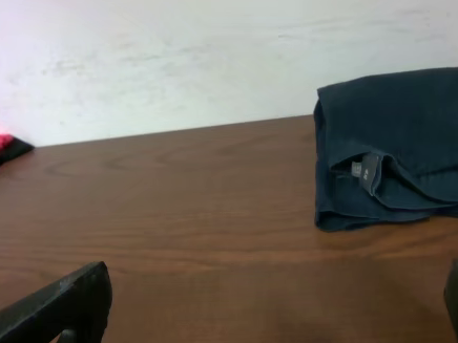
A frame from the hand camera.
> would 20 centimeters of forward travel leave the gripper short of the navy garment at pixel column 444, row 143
Yes
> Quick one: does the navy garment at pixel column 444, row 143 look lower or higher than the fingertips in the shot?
Higher
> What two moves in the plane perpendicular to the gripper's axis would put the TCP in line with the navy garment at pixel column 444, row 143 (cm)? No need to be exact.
Right 18 centimeters, down 6 centimeters
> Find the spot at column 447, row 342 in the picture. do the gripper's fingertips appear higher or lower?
Higher
